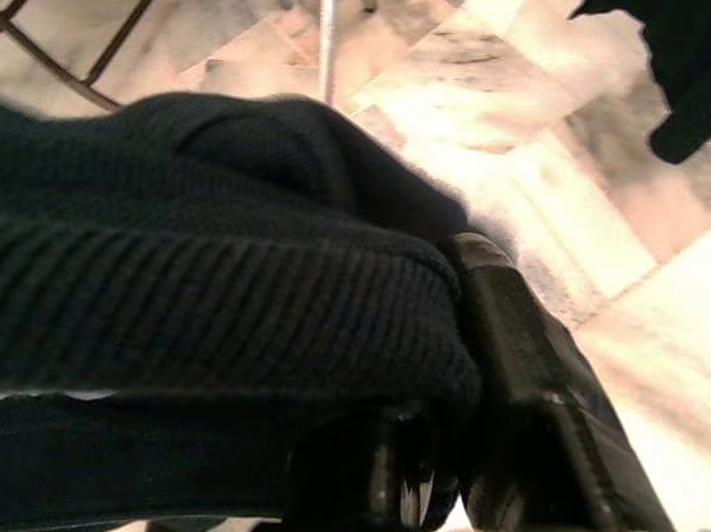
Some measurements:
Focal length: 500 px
Between pixel x=684, y=392 and pixel x=254, y=153, the more distant from the lens is pixel x=684, y=392.
The photo places pixel x=477, y=189 at a depth of 83.3 cm.
Depth-wise, pixel x=202, y=6 exceeds pixel x=578, y=283 by 30.1 cm.
The camera sees pixel x=188, y=42 at a depth of 101.8 cm.
The estimated depth of pixel x=434, y=29 from the camera is 98.4 cm.
